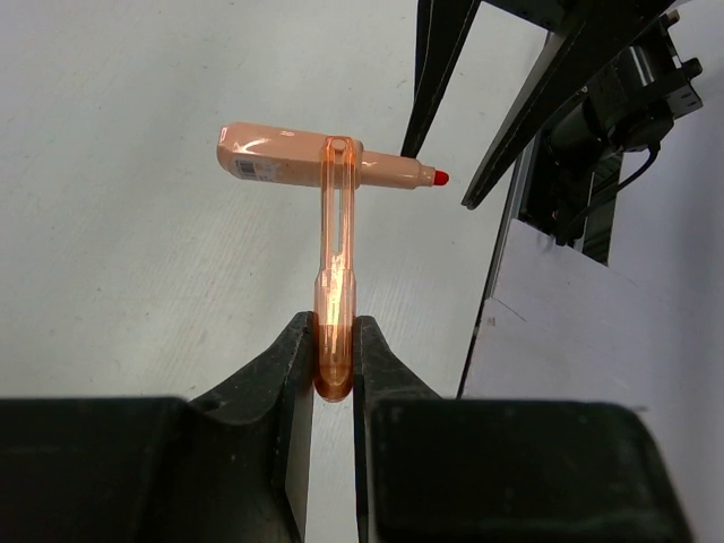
- How far is the spot at pixel 127,244 from where the picture was taken?
- 339 mm
- Find the depth of the spot at pixel 182,244.
- 350 mm
- Looking at this photo, is the spot at pixel 325,220 farther from the camera than the spot at pixel 648,327?
- No
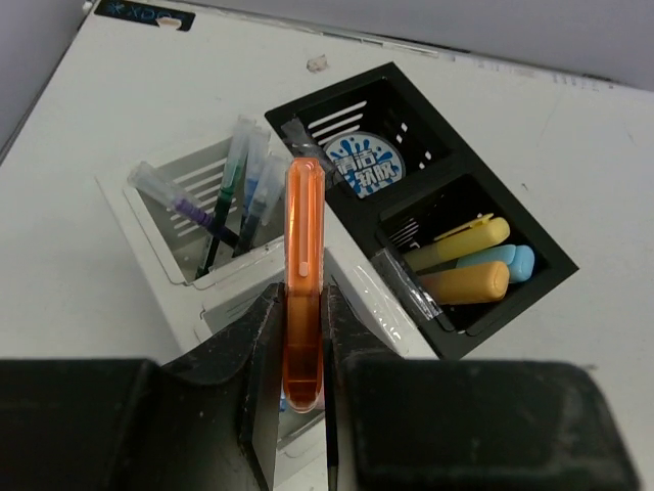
- How far is the spot at pixel 393,102 from where the picture was taken?
- 287 mm
- Find the depth of the spot at pixel 32,203.
- 352 mm
- Looking at this photo, is the spot at pixel 603,374 farther from the camera than the spot at pixel 407,306?
- Yes
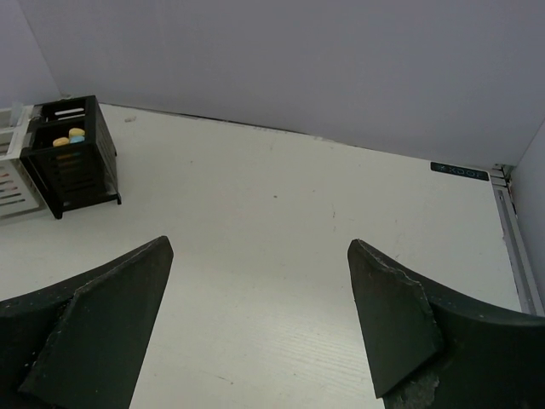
- How far is the spot at pixel 413,174 from where the picture was taken?
- 665 mm
- Find the depth of the spot at pixel 262,99.
- 788 mm
- Looking at this photo, is the spot at pixel 458,81 farther from the camera than the spot at pixel 373,284?
- Yes
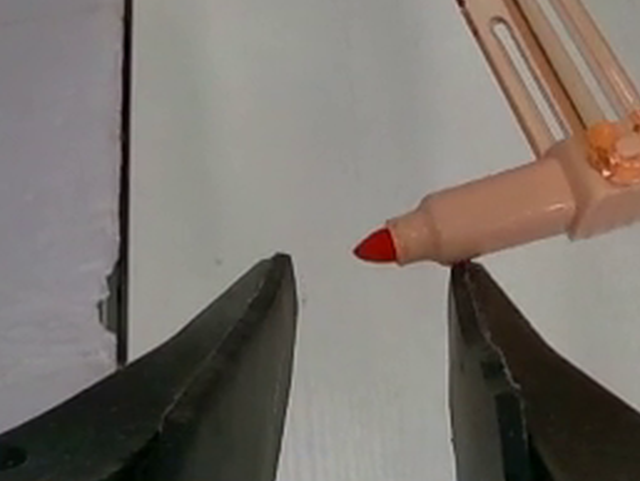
- How far is the spot at pixel 220,382 from where the picture was taken?
- 98 mm
- Find the depth of the spot at pixel 556,28.
- 143 mm
- Looking at this photo, is the spot at pixel 593,95 farther from the camera than the spot at pixel 422,145?
- No
